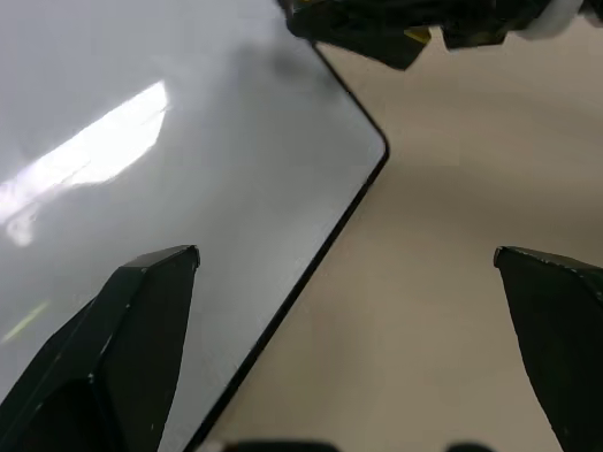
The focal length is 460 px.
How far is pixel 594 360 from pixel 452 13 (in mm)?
143

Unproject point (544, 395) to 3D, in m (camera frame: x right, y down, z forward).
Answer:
(0.045, 0.032, 0.083)

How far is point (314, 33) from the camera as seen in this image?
7.03 inches

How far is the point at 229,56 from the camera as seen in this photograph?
0.695 ft

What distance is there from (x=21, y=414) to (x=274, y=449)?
0.032 metres

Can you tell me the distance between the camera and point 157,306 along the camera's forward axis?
3.07 inches

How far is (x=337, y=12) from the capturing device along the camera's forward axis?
6.67 inches

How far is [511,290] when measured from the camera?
0.098 meters

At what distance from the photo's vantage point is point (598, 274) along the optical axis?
0.074 m

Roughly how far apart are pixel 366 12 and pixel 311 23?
0.070 feet

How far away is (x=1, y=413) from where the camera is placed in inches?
2.28

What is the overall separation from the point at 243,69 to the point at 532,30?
127 mm

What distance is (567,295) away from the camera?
76 millimetres

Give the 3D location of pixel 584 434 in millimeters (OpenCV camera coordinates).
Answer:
(46, 34, 72)

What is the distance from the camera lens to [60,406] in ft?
0.192

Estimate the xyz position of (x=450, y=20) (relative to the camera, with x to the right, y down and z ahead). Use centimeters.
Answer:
(5.8, -8.0, 17.3)

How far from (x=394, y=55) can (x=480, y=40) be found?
3.6 centimetres
